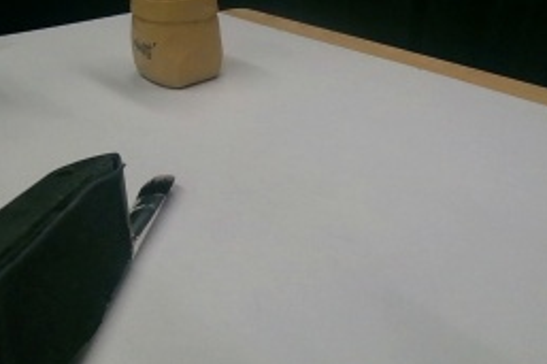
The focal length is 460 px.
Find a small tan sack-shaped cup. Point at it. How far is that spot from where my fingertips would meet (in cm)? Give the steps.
Where the fingertips would meet: at (348, 163), depth ≈ 11.2 cm
Small tan sack-shaped cup: at (175, 39), depth ≈ 38.3 cm
Forward = object depth - fingertip depth = 38.3 - 11.2 = 27.1 cm
Right of the fingertips ≈ -12.2 cm
Down from the fingertips ≈ -8.7 cm
Total distance = √(forward² + right² + down²) = √(27.1² + (-12.2)² + (-8.7)²) = 31.0 cm
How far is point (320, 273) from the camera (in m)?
0.216
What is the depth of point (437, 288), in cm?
21.0
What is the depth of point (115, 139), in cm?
32.1
